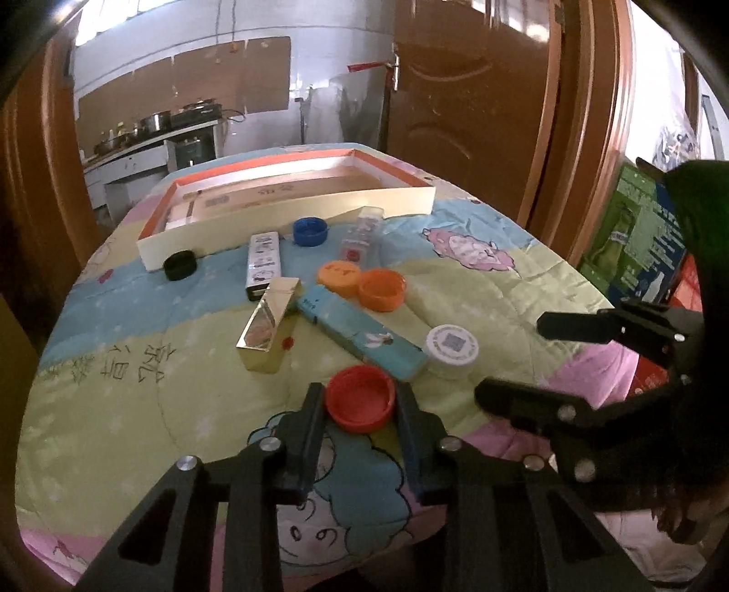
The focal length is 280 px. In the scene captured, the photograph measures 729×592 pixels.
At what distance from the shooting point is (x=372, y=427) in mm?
110

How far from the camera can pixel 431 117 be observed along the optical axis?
0.753m

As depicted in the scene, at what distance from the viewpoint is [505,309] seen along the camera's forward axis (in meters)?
0.179

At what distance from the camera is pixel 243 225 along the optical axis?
0.215 meters

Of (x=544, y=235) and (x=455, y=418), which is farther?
(x=544, y=235)

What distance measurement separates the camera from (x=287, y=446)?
79mm

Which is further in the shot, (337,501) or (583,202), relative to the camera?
(583,202)

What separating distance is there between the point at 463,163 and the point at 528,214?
0.265 m

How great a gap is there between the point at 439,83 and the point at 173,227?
0.898 meters

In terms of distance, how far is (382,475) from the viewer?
4.01 inches

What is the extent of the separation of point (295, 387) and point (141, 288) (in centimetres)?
16.8

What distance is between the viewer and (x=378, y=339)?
0.142 metres

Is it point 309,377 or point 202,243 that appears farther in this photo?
point 202,243

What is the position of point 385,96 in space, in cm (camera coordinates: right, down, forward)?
(11.0, -104.5, 100.8)

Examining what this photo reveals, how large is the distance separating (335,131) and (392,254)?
147.2 centimetres

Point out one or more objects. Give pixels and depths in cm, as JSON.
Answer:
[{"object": "long teal box", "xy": [360, 334], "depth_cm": 14.4}, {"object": "white round lid", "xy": [451, 349], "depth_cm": 13.7}, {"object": "quilt", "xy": [137, 364], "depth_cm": 12.8}, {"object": "shiny gold box", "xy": [269, 324], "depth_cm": 13.9}, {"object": "red cap", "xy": [360, 404], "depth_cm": 11.7}, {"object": "shallow cream tray", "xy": [289, 217], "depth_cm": 22.9}]

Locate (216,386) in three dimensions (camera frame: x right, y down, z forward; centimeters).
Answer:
(-7.5, 3.5, 12.7)

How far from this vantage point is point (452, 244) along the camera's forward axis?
24.2 centimetres
